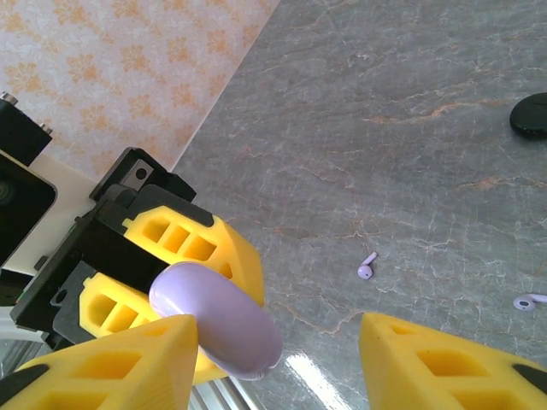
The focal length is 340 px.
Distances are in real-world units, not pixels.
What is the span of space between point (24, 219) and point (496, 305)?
14.38 inches

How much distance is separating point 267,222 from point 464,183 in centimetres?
26.8

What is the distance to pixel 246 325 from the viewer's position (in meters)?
0.104

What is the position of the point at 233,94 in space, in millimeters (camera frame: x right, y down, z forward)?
(-89, -223, 688)

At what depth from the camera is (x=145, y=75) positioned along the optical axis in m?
0.684

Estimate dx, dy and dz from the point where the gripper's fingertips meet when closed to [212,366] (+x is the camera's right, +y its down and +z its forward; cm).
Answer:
(-2.2, 2.1, 2.0)

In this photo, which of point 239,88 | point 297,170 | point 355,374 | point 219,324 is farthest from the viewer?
point 239,88

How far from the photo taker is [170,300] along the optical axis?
10.8cm

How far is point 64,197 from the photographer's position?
15.0cm

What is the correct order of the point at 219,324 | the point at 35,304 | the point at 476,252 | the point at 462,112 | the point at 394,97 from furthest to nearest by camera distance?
the point at 394,97 > the point at 462,112 > the point at 476,252 > the point at 35,304 > the point at 219,324

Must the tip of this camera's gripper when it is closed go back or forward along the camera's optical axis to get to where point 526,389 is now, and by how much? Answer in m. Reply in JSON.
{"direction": "back", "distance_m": 0.038}

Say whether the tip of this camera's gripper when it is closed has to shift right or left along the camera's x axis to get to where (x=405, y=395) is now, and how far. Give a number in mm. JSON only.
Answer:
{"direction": "right", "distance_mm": 24}

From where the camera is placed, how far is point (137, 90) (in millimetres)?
687

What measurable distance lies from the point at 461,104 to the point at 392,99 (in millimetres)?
89

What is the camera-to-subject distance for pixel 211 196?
610 millimetres

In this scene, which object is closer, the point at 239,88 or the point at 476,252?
the point at 476,252

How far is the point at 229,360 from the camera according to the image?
102mm

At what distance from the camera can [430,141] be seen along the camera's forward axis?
40.6 cm

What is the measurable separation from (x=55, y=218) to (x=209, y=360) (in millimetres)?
97

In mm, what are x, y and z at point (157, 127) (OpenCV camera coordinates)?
(-267, -167, 747)

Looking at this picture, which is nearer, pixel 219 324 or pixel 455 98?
pixel 219 324

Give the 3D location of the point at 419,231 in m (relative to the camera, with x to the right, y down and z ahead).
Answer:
(0.160, 0.032, 0.375)

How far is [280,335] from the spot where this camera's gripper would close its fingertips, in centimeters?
1.9

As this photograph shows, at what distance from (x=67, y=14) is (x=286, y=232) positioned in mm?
528

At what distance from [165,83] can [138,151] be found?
612mm

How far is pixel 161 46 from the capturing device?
679 mm

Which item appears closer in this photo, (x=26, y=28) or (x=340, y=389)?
(x=340, y=389)
